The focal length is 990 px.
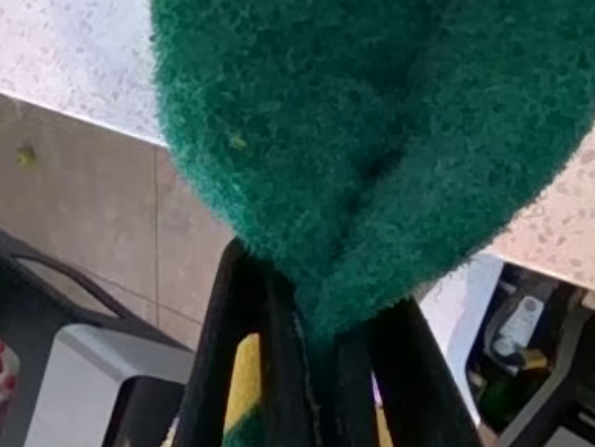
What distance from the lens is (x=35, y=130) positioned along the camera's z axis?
1.876m

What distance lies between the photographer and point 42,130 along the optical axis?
1.863 m

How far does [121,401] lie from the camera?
50.3 cm

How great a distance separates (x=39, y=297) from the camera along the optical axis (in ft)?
1.768

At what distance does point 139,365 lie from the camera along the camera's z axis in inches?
19.97

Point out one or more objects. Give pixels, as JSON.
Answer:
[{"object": "sponge", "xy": [393, 20]}]

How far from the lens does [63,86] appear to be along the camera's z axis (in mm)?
466

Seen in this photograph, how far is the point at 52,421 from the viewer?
529 millimetres
